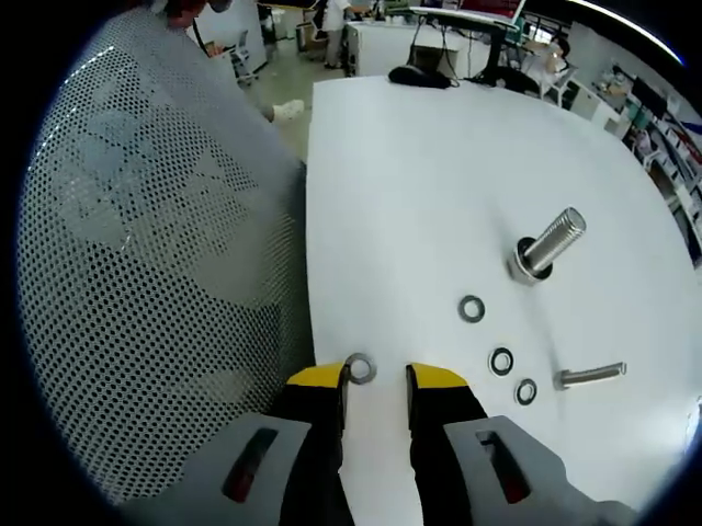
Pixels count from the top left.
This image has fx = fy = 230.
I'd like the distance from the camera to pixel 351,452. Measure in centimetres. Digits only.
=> 10.2
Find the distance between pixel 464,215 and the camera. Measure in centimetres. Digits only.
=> 17.6
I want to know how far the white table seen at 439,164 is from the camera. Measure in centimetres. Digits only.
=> 20.6
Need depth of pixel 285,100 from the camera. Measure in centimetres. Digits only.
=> 196.3
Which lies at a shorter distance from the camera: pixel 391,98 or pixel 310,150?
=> pixel 310,150
